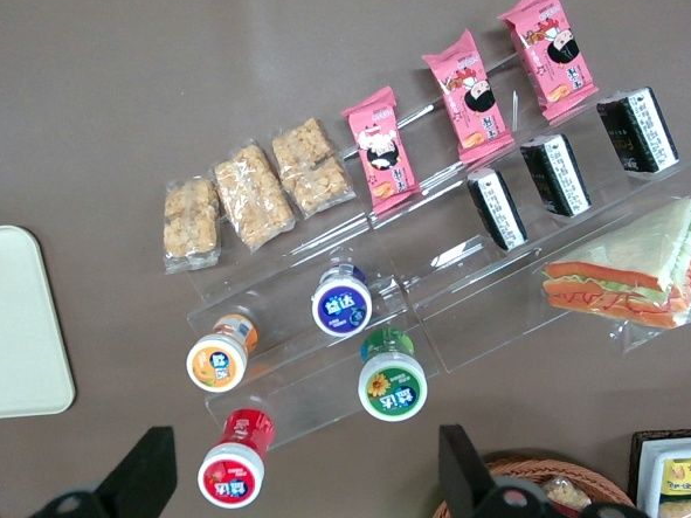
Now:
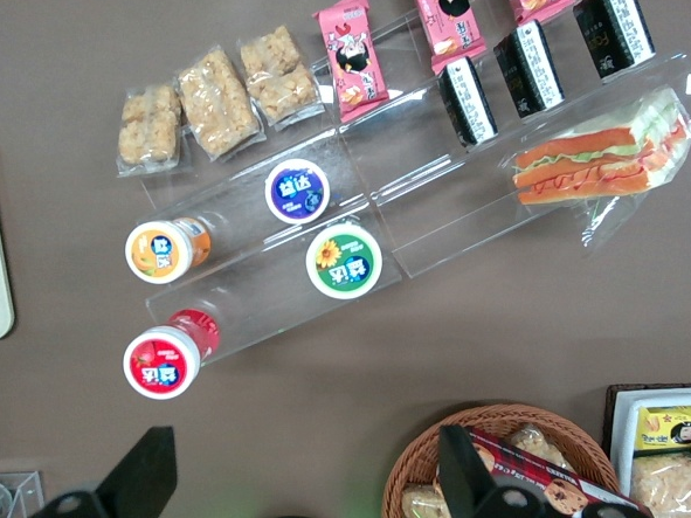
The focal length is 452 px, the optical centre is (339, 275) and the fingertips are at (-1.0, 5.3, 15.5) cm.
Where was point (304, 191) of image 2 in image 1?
[349, 308]
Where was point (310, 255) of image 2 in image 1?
[362, 385]
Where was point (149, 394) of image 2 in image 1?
[222, 505]
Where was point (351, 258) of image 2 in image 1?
[399, 388]
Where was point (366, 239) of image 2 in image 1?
[412, 370]
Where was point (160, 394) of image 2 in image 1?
[232, 504]
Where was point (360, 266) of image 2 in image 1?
[408, 394]
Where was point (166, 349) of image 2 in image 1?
[235, 467]
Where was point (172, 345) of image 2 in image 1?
[240, 464]
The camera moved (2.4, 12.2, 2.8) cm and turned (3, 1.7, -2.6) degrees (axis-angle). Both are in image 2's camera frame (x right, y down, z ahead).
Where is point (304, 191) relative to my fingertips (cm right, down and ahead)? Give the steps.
In image 1: (349, 308)
Lens distortion: small
Without the rotation = (349, 308) rotated by (-3, -1.7, 2.6) degrees = (334, 332)
Disparity in y = 332 - 191 = 141 px
Pixels from centre = 332 - 275 = 57 px
Depth = (focal length * move down - pixels from centre * move ahead) / disparity = (452 * 12.2 - 57 * 2.8) / 141 = (5514.4 - 159.6) / 141 = 5354.8 / 141 = 38.0 cm
Right of the camera = (x - centre x) * depth / focal length = (304 - 339) * 38.0 / 452 = -2.9 cm
Down from the camera = (y - centre y) * depth / focal length = (191 - 275) * 38.0 / 452 = -7.1 cm
From the fingertips = (right, down, depth) - fingertips = (-2.9, -7.1, 38.0) - (-1.0, 5.3, 15.5) = (-1.9, -12.4, 22.5) cm
Is that point where the fingertips would close? no
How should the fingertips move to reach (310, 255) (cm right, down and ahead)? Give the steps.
In image 1: (362, 385)
Lens distortion: small
Without the rotation = (362, 385) rotated by (-3, -1.7, 2.6) degrees = (343, 411)
Disparity in y = 411 - 255 = 156 px
Pixels from centre = 411 - 275 = 136 px
Depth = (focal length * move down - pixels from centre * move ahead) / disparity = (452 * 12.2 - 136 * 2.8) / 156 = (5514.4 - 380.8) / 156 = 5133.6 / 156 = 32.9 cm
Right of the camera = (x - centre x) * depth / focal length = (310 - 339) * 32.9 / 452 = -2.1 cm
Down from the camera = (y - centre y) * depth / focal length = (255 - 275) * 32.9 / 452 = -1.5 cm
From the fingertips = (right, down, depth) - fingertips = (-2.1, -1.5, 32.9) - (-1.0, 5.3, 15.5) = (-1.1, -6.8, 17.4) cm
Is that point where the fingertips would close? no
